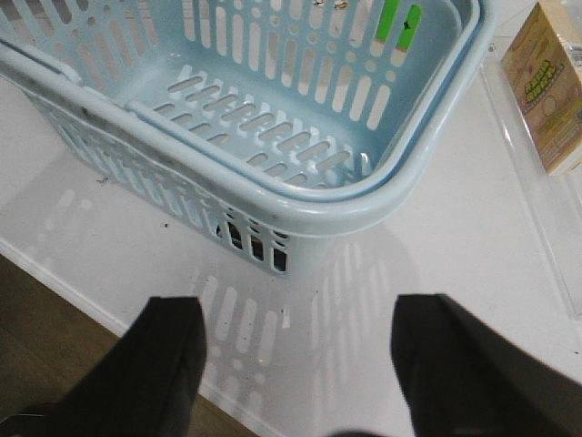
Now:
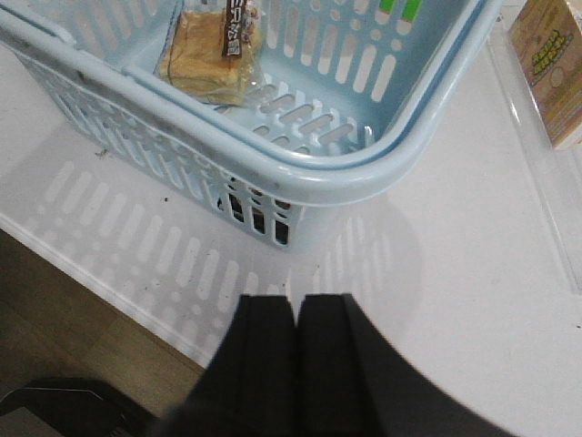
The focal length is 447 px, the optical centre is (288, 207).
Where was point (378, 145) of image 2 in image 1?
[374, 176]
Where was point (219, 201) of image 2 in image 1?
[218, 228]
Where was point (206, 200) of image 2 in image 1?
[206, 228]
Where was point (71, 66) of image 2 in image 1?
[76, 102]
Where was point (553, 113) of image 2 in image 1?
[546, 140]
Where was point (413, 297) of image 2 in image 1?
hidden
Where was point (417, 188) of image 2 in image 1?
[414, 214]
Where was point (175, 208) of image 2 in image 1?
[175, 234]
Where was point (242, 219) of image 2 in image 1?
[240, 246]
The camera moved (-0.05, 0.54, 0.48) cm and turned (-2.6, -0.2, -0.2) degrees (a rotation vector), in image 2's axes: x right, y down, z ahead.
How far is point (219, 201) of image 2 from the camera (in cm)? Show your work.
In image 1: (218, 228)
Lens distortion: small
Corrected for the turn = (218, 228) rotated by (2.6, 0.2, 0.2) degrees = (220, 207)
Shift in y = 207 - 201 = 6 px, too small to triangulate
Depth ≈ 35.7 cm
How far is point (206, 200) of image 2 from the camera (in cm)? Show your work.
In image 1: (206, 228)
Lens distortion: small
Corrected for the turn = (206, 228) rotated by (2.6, 0.2, 0.2) degrees = (208, 207)
Shift in y = 207 - 200 = 7 px, too small to triangulate
Depth ≈ 36.2 cm
